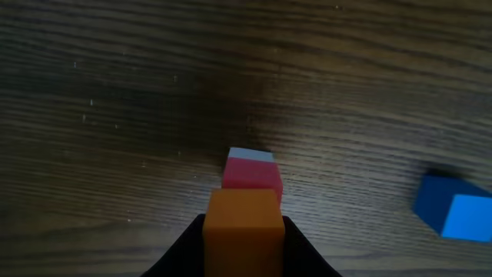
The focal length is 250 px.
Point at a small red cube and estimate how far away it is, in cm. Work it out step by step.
Location: (252, 176)
Opposite edges: (224, 168), (282, 185)
Size in pixels = √((282 − 224)² + (185 − 168)²) = 60 px
Real size ≈ 2.9 cm
Distance from the camera = focal length × real size ÷ size in pixels = 250 × 2.9 ÷ 60 = 12.1 cm
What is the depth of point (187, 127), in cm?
15.2
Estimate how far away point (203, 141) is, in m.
0.153
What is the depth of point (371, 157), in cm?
15.2
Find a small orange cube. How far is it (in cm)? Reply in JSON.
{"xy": [244, 223], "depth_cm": 8.3}
